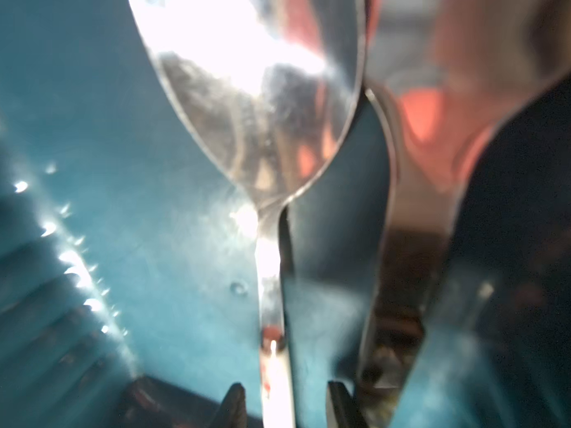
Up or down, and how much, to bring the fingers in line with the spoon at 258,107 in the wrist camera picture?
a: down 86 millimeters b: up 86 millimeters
b
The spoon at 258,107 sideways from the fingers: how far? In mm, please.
left 6 millimeters
